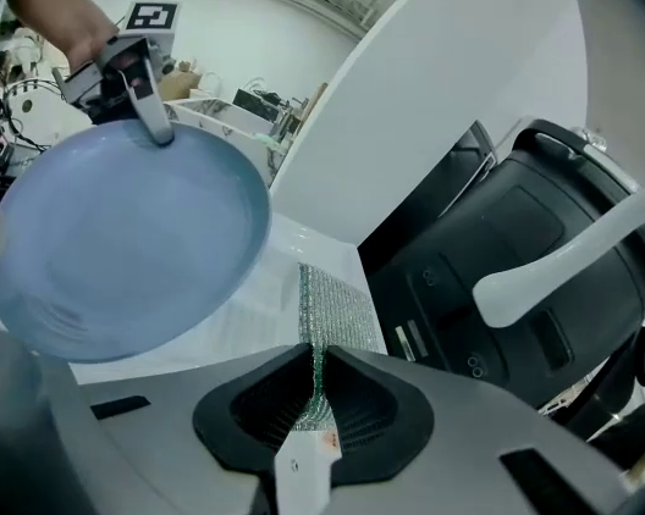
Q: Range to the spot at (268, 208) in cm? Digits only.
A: 15.1
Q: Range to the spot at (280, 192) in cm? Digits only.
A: 34.0
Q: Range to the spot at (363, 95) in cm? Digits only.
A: 22.8
